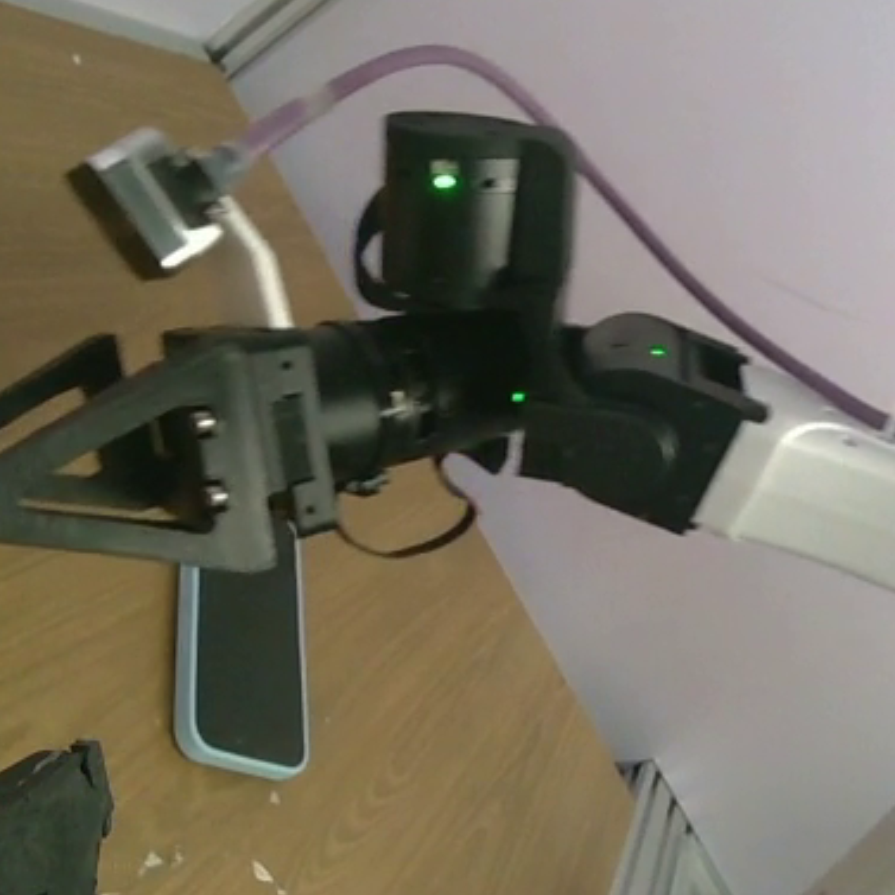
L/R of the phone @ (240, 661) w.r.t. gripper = left
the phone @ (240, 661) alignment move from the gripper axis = left 14 cm, then down 21 cm
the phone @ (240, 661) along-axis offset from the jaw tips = 29 cm
